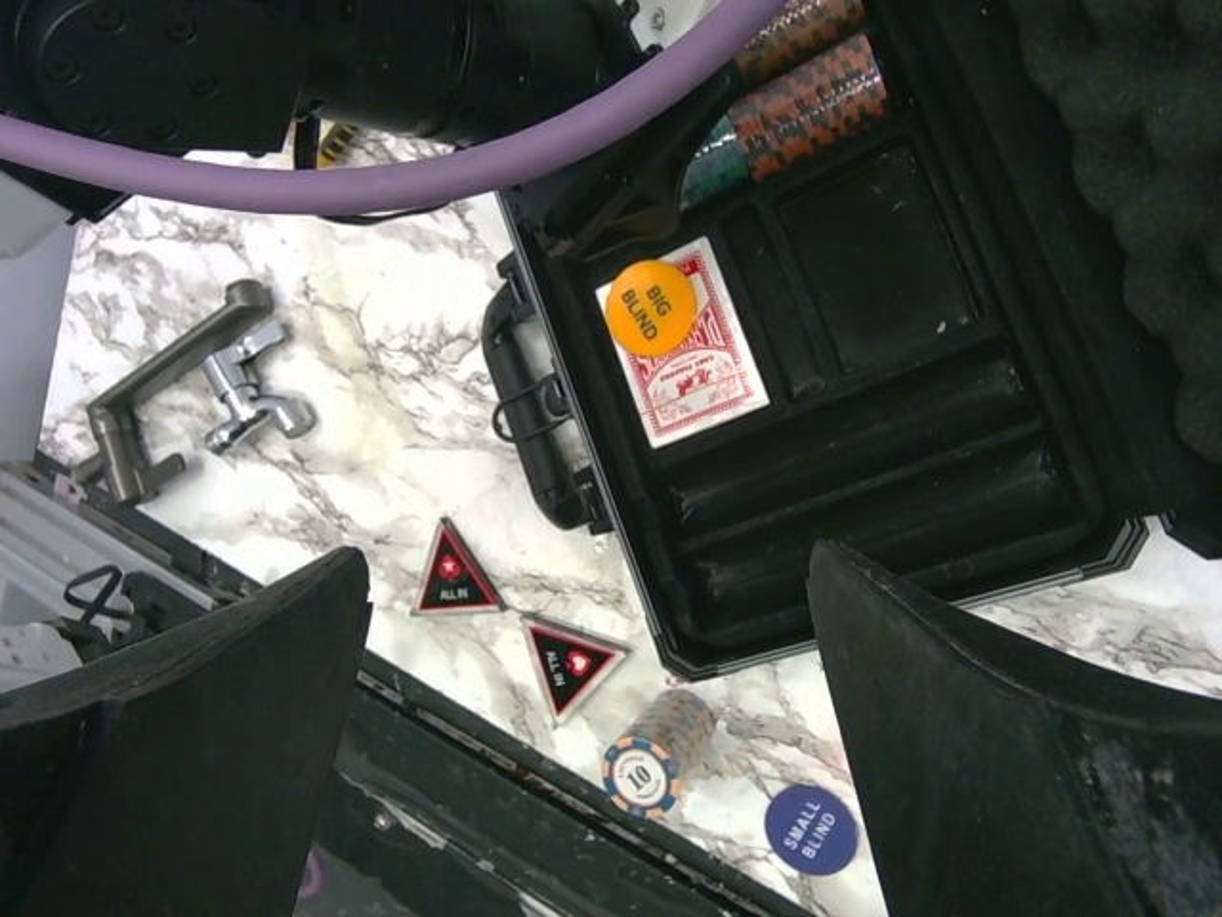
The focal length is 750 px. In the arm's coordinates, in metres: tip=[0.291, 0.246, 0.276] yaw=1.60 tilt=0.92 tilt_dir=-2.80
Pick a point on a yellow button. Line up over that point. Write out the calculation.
Yellow button: at (652, 304)
Spot straight below the gripper: (793, 495)
Gap right in the image ≈ -0.067 m
Gap up in the image ≈ 0.098 m
Image right, in the arm's axes = (cos(yaw), sin(yaw)) = (cos(1.60), sin(1.60)) = (-0.029, 1.000)
Image up, in the arm's axes = (-sin(yaw), cos(yaw)) = (-1.000, -0.029)
Move = gap right · image right + gap up · image up = -0.067 · (-0.029, 1.000) + 0.098 · (-1.000, -0.029) = (-0.096, -0.070) m
New position = tip + move = (0.291, 0.246) + (-0.096, -0.070) = (0.195, 0.176) m
Distance to move = √((-0.096)² + (-0.070)²) = 0.119 m
Lined up already (within 0.02 m)? 0.119 ≥ 0.02, so no
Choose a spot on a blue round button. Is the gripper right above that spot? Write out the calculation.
Blue round button: at (808, 822)
Spot straight below the gripper: (793, 495)
Gap right in the image ≈ 0.001 m
Gap up in the image ≈ -0.175 m
Image right, in the arm's axes = (cos(yaw), sin(yaw)) = (cos(1.60), sin(1.60)) = (-0.029, 1.000)
Image up, in the arm's axes = (-sin(yaw), cos(yaw)) = (-1.000, -0.029)
Move = gap right · image right + gap up · image up = 0.001 · (-0.029, 1.000) + (-0.175) · (-1.000, -0.029) = (0.175, 0.006) m
New position = tip + move = (0.291, 0.246) + (0.175, 0.006) = (0.466, 0.252) m
Distance to move = √(0.175² + 0.006²) = 0.175 m
Lined up (within 0.02 m)? 0.175 ≥ 0.02, so no
